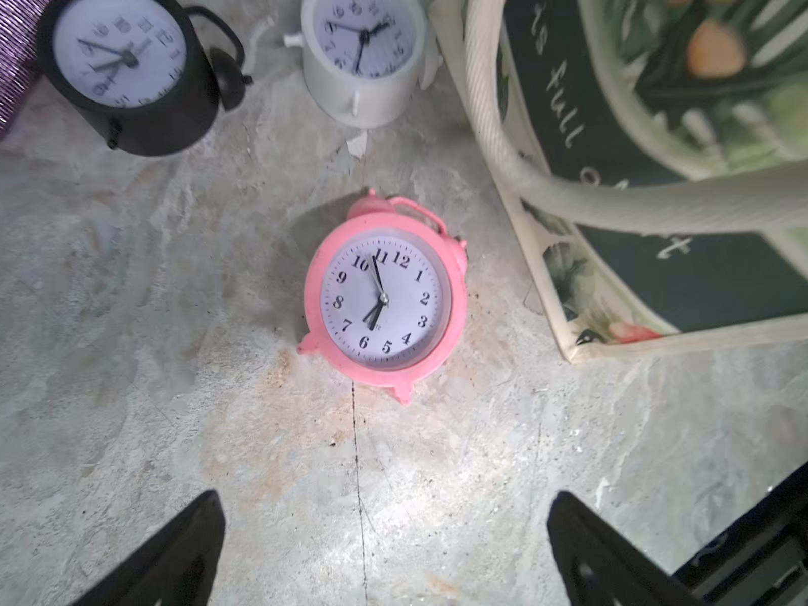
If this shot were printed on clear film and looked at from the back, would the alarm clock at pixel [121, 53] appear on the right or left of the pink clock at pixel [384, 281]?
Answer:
Right
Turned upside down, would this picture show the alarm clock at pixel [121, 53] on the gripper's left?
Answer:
No
